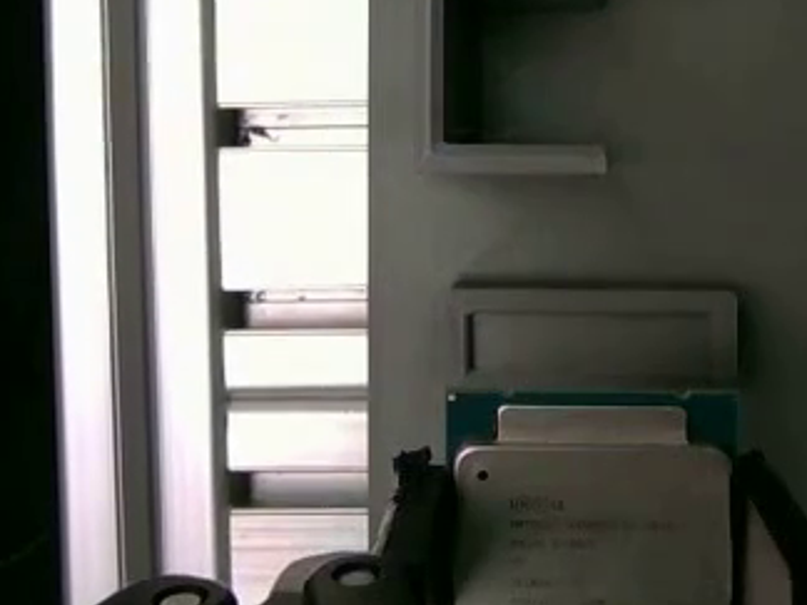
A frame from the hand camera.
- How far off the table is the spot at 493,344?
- 18 millimetres.
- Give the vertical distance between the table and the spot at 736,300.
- 19 millimetres.
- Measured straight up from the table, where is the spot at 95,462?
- 0 millimetres.
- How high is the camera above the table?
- 212 millimetres.
